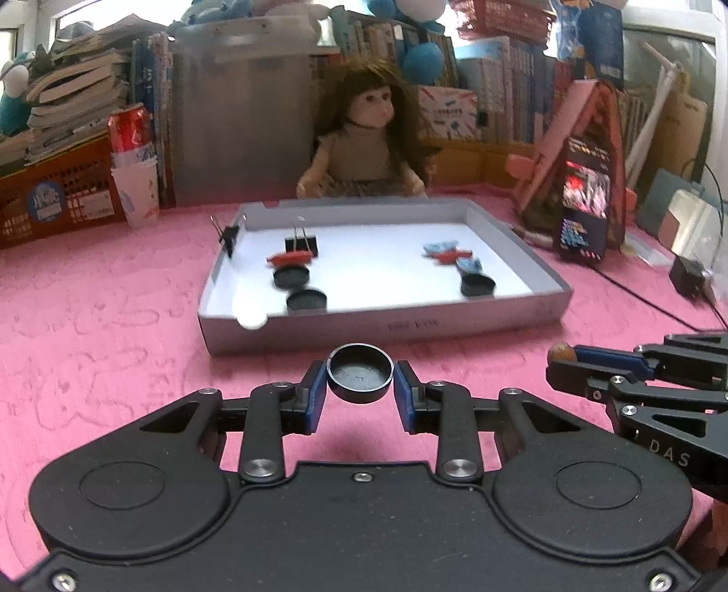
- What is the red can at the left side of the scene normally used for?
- It is normally used to hold a beverage for drinking.
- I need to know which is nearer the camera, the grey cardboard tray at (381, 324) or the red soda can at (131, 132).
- the grey cardboard tray
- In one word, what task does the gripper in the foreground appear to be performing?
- Grasping
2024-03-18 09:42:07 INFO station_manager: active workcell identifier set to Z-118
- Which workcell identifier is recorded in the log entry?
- Workcell identifier Z-118
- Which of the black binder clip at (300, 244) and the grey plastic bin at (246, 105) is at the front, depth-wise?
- the black binder clip
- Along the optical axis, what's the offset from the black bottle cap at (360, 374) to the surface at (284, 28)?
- around 26 cm
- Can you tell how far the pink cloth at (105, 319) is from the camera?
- around 25 cm
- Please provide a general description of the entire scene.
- A black gripper in the foreground works above a table with a pink covering, on which a shallow white-and-gray tray holds several small objects. Behind the tray are a long-haired doll, a large translucent container, and many books and papers. A second black mechanical arm is partly visible at the right.
